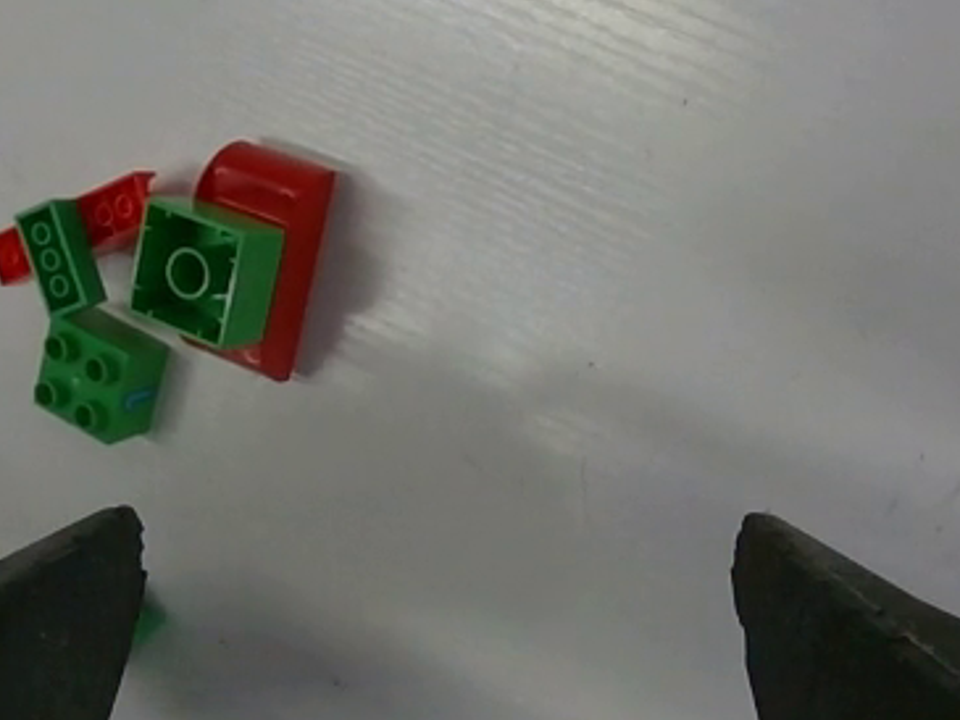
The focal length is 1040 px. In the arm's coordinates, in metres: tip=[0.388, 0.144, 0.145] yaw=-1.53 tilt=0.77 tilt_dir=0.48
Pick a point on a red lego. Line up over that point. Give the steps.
Red lego: at (259, 182)
Going straight down, the gripper lands at: (649, 387)
Offset right in the image ≈ -0.103 m
Offset up in the image ≈ 0.052 m
Image right, in the arm's axes = (cos(yaw), sin(yaw)) = (cos(-1.53), sin(-1.53)) = (0.041, -0.999)
Image up, in the arm's axes = (-sin(yaw), cos(yaw)) = (0.999, 0.041)
Move = offset right × image right + offset up × image up = -0.103 × (0.041, -0.999) + 0.052 × (0.999, 0.041) = (0.048, 0.105) m
Target = tip + move = (0.388, 0.144) + (0.048, 0.105) = (0.436, 0.249) m
Distance to move = √(0.048² + 0.105²) = 0.115 m
Already lined up (within 0.02 m)? 0.115 ≥ 0.02, so no
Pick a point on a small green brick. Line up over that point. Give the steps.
Small green brick: at (56, 240)
Going straight down, the gripper lands at: (649, 387)
Offset right in the image ≈ -0.169 m
Offset up in the image ≈ 0.037 m
Image right, in the arm's axes = (cos(yaw), sin(yaw)) = (cos(-1.53), sin(-1.53)) = (0.041, -0.999)
Image up, in the arm's axes = (-sin(yaw), cos(yaw)) = (0.999, 0.041)
Move = offset right × image right + offset up × image up = -0.169 × (0.041, -0.999) + 0.037 × (0.999, 0.041) = (0.030, 0.170) m
Target = tip + move = (0.388, 0.144) + (0.030, 0.170) = (0.418, 0.314) m
Distance to move = √(0.030² + 0.170²) = 0.173 m
Already lined up (within 0.02 m)? 0.173 ≥ 0.02, so no
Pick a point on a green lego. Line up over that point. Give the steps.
Green lego: at (206, 261)
Going straight down, the gripper lands at: (649, 387)
Offset right in the image ≈ -0.105 m
Offset up in the image ≈ 0.032 m
Image right, in the arm's axes = (cos(yaw), sin(yaw)) = (cos(-1.53), sin(-1.53)) = (0.041, -0.999)
Image up, in the arm's axes = (-sin(yaw), cos(yaw)) = (0.999, 0.041)
Move = offset right × image right + offset up × image up = -0.105 × (0.041, -0.999) + 0.032 × (0.999, 0.041) = (0.028, 0.106) m
Target = tip + move = (0.388, 0.144) + (0.028, 0.106) = (0.416, 0.250) m
Distance to move = √(0.028² + 0.106²) = 0.110 m
Already lined up (within 0.02 m)? 0.110 ≥ 0.02, so no
